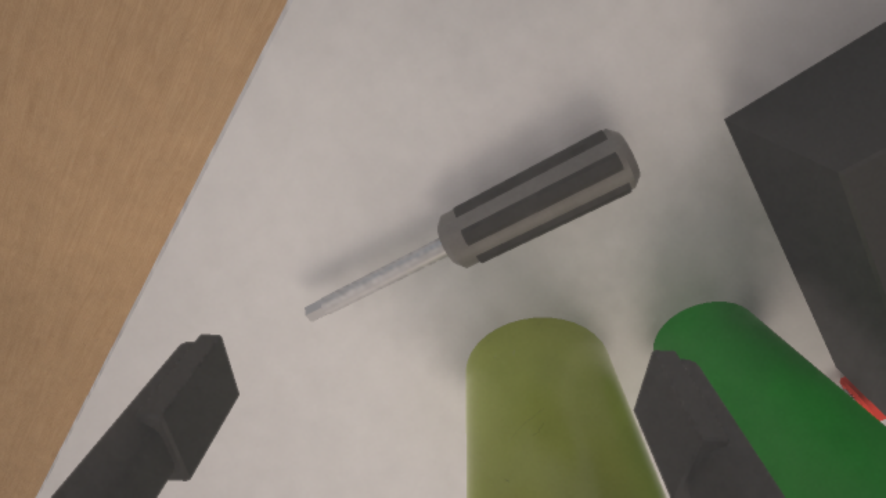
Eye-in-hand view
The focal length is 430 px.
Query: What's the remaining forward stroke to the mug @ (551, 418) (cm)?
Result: Roughly 2.9 cm.
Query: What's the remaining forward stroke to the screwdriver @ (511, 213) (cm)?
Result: Roughly 6.1 cm.
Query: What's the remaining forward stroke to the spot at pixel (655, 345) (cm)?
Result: Roughly 8.5 cm.
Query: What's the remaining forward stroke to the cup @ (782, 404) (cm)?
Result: Roughly 2.4 cm.
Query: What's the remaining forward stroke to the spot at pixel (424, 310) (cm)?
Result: Roughly 8.7 cm.
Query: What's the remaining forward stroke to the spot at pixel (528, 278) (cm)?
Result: Roughly 8.7 cm.
